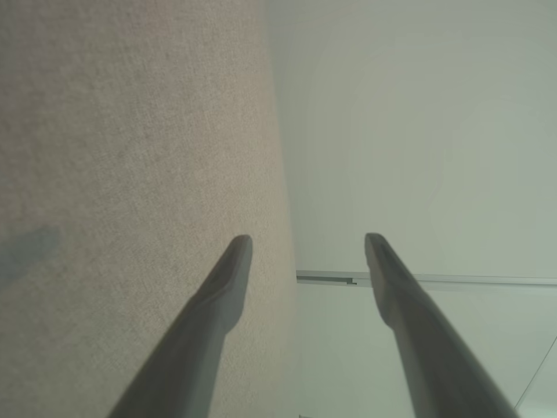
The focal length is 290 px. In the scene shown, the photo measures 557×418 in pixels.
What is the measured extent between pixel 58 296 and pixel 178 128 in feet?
0.325

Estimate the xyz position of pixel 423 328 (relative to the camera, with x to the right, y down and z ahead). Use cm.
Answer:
(3.5, 2.9, 6.6)

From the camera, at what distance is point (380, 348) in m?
1.084

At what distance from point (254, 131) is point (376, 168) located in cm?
53.2

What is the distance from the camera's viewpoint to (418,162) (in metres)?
0.695

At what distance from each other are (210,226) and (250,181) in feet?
0.277

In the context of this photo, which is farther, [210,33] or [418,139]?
[418,139]

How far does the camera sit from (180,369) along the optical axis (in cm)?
6.2

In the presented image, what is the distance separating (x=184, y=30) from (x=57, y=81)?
0.084 m

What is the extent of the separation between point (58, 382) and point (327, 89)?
0.700 metres

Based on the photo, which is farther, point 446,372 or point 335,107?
point 335,107

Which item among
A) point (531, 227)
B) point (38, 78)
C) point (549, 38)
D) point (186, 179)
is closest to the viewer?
point (38, 78)

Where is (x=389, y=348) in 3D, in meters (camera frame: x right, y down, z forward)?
(0.424, 0.537, 1.073)

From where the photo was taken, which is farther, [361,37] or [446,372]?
[361,37]

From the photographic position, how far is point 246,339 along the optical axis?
29.8cm

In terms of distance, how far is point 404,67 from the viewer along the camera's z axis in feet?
2.006

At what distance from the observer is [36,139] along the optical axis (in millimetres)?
106

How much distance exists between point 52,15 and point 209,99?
99 millimetres

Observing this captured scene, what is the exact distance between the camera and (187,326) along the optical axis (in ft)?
0.234

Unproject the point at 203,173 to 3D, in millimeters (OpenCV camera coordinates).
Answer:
(-50, -24, 199)

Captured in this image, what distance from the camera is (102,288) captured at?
0.139 metres

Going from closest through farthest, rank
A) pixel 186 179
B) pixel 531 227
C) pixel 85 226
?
pixel 85 226, pixel 186 179, pixel 531 227

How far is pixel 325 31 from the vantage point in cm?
62.8
